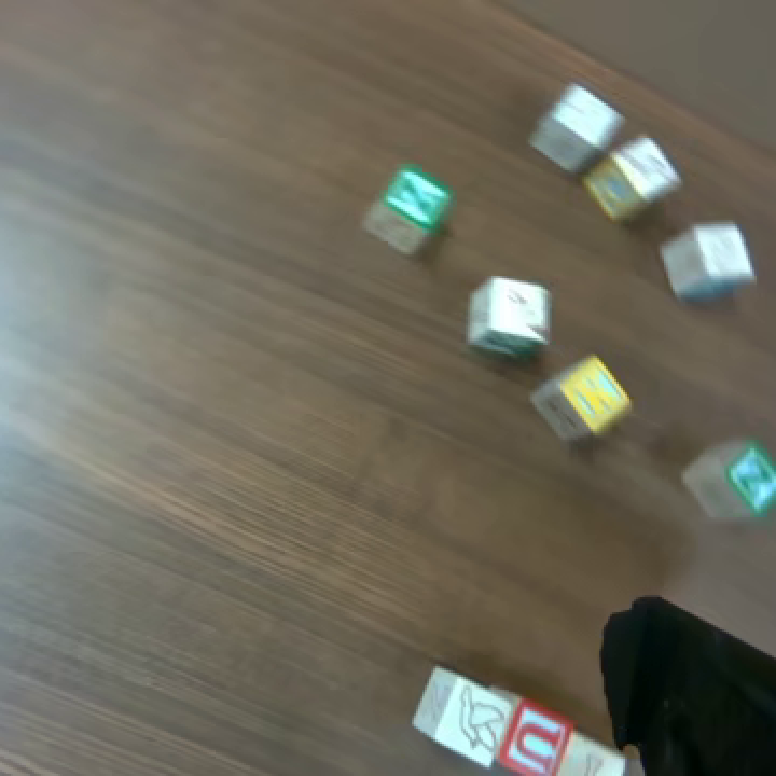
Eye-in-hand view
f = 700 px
### Before grasping, in my camera's picture, do I need to go up or down to point straight at the pale cube at (x=578, y=128)? Tell me briefly.
In the picture, up.

### tcp to the pale cube at (x=578, y=128) along the approach axis, how far
Tell me briefly.
Still 0.357 meters.

### The neighbour cube at (x=406, y=214): left or right of the hand? Tell me briefly.
Right for the neighbour cube at (x=406, y=214).

### What's the approach distance from the fingertips to the neighbour cube at (x=406, y=214)? Tell me briefly.
Around 0.301 meters to go.

### do i go right to grab the pale cube at (x=578, y=128)? True or false?
True.

